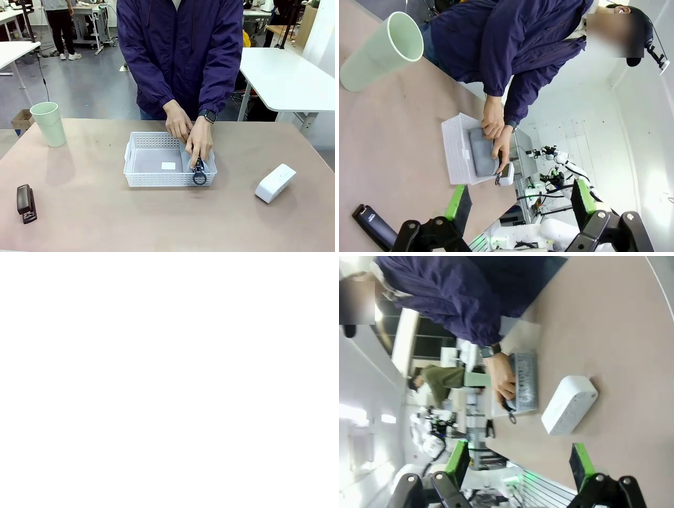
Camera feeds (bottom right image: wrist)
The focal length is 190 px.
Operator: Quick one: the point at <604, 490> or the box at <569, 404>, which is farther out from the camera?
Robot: The box at <569, 404>
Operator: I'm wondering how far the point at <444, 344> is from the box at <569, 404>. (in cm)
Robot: About 587.6 cm
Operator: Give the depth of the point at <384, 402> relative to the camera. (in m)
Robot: About 3.420 m
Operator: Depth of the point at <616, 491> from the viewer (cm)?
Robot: About 9.0 cm
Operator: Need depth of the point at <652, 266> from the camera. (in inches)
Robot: About 8.4 in
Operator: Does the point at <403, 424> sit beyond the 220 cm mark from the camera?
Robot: Yes
